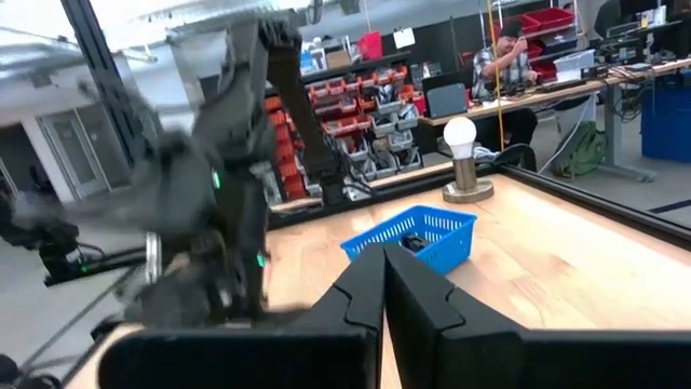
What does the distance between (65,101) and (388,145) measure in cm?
425.8

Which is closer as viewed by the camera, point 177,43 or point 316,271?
point 316,271

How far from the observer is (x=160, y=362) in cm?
3.5

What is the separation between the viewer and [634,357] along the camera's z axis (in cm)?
3.5

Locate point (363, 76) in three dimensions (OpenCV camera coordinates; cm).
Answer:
(10.1, -74.7, 217.8)

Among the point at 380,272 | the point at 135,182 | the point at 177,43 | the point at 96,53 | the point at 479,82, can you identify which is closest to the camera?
the point at 380,272

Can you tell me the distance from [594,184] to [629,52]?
1774mm

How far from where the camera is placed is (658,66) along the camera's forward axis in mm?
2159

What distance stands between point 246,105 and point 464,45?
391.8 cm

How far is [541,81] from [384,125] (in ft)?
4.656

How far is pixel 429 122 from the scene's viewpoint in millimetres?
2142

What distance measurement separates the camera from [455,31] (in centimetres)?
367.8

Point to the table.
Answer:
[545,275]

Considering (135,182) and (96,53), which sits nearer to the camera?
(135,182)

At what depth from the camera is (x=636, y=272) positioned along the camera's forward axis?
360 millimetres

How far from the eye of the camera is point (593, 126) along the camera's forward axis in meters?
2.528

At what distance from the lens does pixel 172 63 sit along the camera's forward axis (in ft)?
14.117

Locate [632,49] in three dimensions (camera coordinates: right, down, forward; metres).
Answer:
(2.641, -1.362, 3.215)
